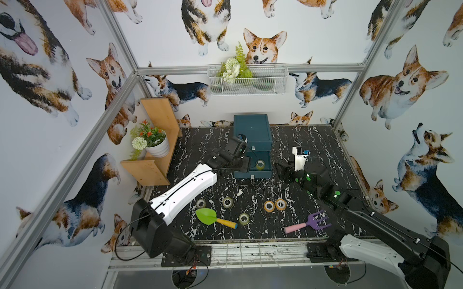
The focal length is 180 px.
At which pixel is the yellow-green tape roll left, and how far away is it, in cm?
(201, 203), 89.9 cm
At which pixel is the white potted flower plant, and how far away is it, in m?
(145, 137), 0.888 m
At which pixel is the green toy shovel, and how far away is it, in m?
(208, 216), 0.846 m
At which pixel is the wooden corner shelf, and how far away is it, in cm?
(152, 170), 83.9 cm
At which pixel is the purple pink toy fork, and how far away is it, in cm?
(313, 222), 83.9 cm
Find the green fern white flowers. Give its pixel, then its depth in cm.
(233, 68), 80.6 cm
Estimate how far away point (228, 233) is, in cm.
81.3
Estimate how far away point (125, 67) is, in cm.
87.2
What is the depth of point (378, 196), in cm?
90.8
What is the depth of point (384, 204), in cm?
87.4
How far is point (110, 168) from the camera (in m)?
0.746
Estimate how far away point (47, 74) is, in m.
0.514
